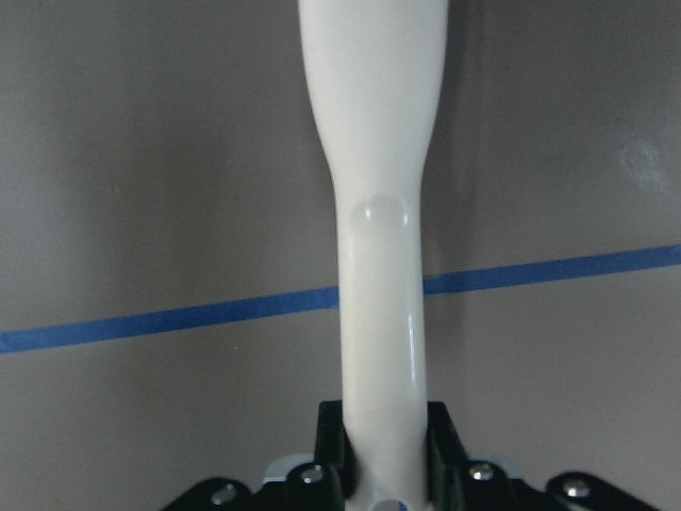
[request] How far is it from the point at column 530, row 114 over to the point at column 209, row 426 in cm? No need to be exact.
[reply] Roughly 20 cm
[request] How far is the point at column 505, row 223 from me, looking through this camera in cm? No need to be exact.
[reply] Roughly 21 cm
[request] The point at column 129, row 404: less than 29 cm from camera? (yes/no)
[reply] Yes
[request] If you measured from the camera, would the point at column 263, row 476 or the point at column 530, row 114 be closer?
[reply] The point at column 530, row 114
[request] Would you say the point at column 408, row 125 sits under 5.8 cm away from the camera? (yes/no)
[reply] No
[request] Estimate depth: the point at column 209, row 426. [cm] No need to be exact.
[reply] Roughly 24 cm
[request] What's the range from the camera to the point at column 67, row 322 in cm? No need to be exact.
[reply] Roughly 21 cm
